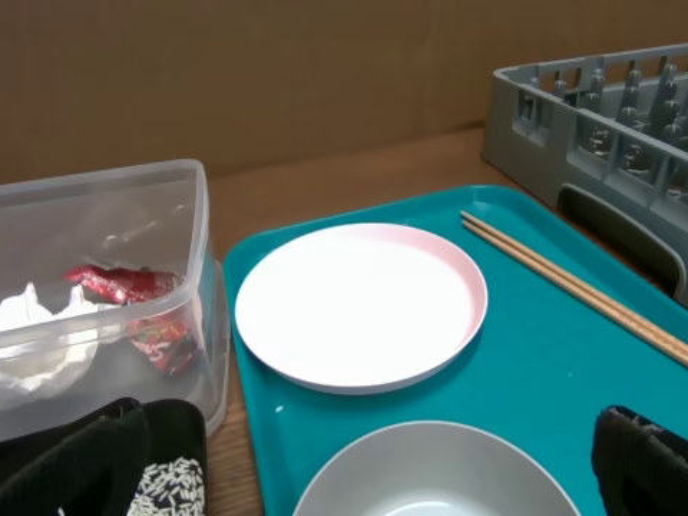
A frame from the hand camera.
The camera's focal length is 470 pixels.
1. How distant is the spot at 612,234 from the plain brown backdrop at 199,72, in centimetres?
46.5 centimetres.
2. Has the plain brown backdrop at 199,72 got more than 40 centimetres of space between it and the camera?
Yep.
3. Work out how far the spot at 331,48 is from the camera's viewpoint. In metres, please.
0.559 metres.
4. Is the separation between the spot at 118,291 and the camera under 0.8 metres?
Yep.
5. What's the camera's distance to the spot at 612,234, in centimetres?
40.5 centimetres.
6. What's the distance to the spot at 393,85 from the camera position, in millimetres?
603 millimetres.
